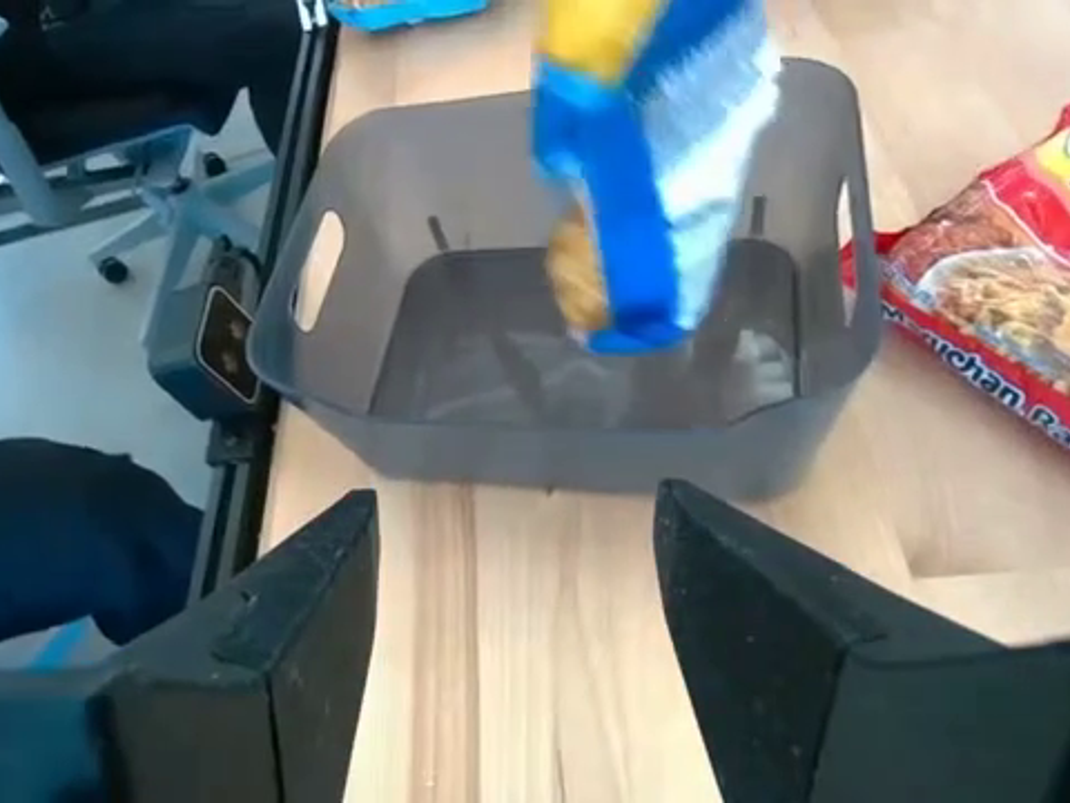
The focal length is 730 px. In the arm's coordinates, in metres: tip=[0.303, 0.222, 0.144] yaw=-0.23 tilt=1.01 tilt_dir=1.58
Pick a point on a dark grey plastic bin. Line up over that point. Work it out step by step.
Dark grey plastic bin: pixel (438, 371)
Spot straight below the gripper: (643, 723)
Gap right in the image ≈ -0.067 m
Gap up in the image ≈ 0.151 m
Image right, in the arm's axes = (cos(yaw), sin(yaw)) = (cos(-0.23), sin(-0.23)) = (0.974, -0.228)
Image up, in the arm's axes = (-sin(yaw), cos(yaw)) = (0.228, 0.974)
Move = gap right · image right + gap up · image up = -0.067 · (0.974, -0.228) + 0.151 · (0.228, 0.974) = (-0.031, 0.162) m
Target = tip + move = (0.303, 0.222) + (-0.031, 0.162) = (0.272, 0.384) m
Distance to move = √((-0.031)² + 0.162²) = 0.165 m
Already lined up (within 0.02 m)? 0.165 ≥ 0.02, so no
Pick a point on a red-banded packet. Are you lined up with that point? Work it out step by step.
Red-banded packet: pixel (1017, 275)
Spot straight below the gripper: (643, 723)
Gap right in the image ≈ 0.144 m
Gap up in the image ≈ 0.124 m
Image right, in the arm's axes = (cos(yaw), sin(yaw)) = (cos(-0.23), sin(-0.23)) = (0.974, -0.228)
Image up, in the arm's axes = (-sin(yaw), cos(yaw)) = (0.228, 0.974)
Move = gap right · image right + gap up · image up = 0.144 · (0.974, -0.228) + 0.124 · (0.228, 0.974) = (0.169, 0.088) m
Target = tip + move = (0.303, 0.222) + (0.169, 0.088) = (0.472, 0.310) m
Distance to move = √(0.169² + 0.088²) = 0.191 m
Lined up (within 0.02 m)? 0.191 ≥ 0.02, so no
